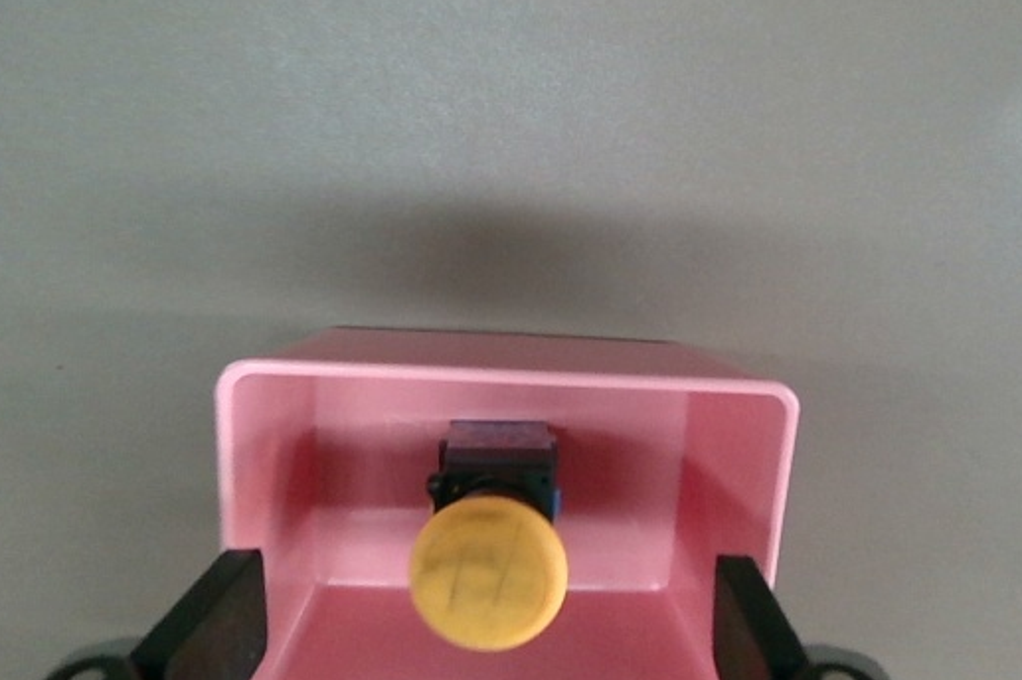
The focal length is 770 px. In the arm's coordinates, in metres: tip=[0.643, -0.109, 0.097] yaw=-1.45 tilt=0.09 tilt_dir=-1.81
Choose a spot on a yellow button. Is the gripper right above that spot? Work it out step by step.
Yellow button: pixel (485, 574)
Spot straight below the gripper: (493, 528)
Error right in the picture ≈ -0.002 m
Error up in the picture ≈ -0.010 m
Picture right, in the arm's axes = (cos(yaw), sin(yaw)) = (cos(-1.45), sin(-1.45)) = (0.121, -0.993)
Picture up, in the arm's axes = (-sin(yaw), cos(yaw)) = (0.993, 0.121)
Move = error right · picture right + error up · picture up = -0.002 · (0.121, -0.993) + (-0.010) · (0.993, 0.121) = (-0.010, 0.001) m
New position = tip + move = (0.643, -0.109) + (-0.010, 0.001) = (0.633, -0.108) m
Length of the move = √((-0.010)² + 0.001²) = 0.010 m
Lined up (within 0.02 m)? 0.010 < 0.02, so yes
